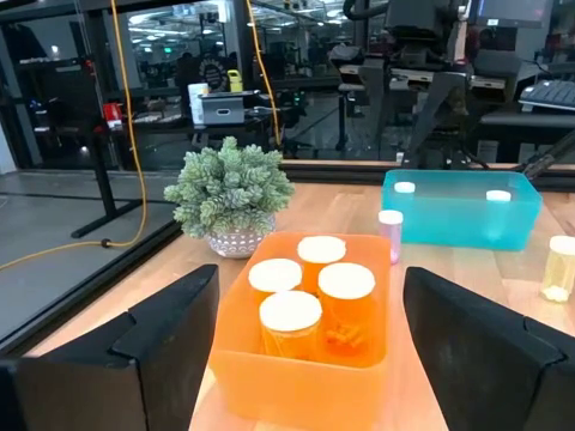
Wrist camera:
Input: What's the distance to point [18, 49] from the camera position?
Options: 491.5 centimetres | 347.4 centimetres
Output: 347.4 centimetres
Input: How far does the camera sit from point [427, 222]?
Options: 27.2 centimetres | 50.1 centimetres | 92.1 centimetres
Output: 50.1 centimetres
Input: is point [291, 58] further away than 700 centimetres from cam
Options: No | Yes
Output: No
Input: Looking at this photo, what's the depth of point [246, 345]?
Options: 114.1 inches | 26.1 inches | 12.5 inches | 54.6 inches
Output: 12.5 inches
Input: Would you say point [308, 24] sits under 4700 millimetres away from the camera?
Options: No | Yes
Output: Yes
